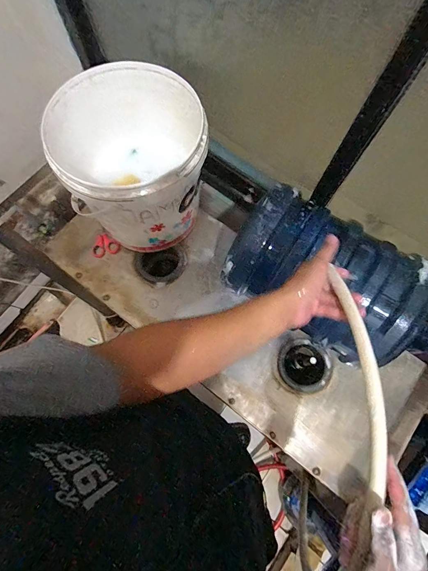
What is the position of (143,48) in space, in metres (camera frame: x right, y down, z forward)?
(-0.153, -0.515, 0.666)

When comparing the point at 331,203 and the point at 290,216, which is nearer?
the point at 290,216

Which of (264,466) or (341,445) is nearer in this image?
(341,445)

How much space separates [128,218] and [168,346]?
1.162 ft

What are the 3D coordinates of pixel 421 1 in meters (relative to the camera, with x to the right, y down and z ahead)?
(0.218, -0.300, 0.328)

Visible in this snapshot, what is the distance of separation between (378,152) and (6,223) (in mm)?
1283

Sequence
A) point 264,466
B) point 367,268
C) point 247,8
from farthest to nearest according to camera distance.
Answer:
point 264,466 > point 367,268 > point 247,8

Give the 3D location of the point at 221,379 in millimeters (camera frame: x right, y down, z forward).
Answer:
(17, 224, 750)

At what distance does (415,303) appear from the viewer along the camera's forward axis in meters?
0.53

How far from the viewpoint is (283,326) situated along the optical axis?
1.397 feet

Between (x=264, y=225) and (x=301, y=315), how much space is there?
20.2 cm

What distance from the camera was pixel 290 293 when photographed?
42.4 centimetres

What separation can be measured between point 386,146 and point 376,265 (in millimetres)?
651

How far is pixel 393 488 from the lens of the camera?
0.35 metres

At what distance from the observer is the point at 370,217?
1.08 m

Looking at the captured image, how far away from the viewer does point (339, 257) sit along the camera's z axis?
56.0 cm

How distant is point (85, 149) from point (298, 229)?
1.715 feet

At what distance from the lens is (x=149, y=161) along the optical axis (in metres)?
0.84

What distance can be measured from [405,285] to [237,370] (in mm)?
400

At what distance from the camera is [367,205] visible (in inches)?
42.35

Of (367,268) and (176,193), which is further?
(176,193)

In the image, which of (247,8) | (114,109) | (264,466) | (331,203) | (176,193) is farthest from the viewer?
(264,466)

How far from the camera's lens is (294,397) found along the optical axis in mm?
734
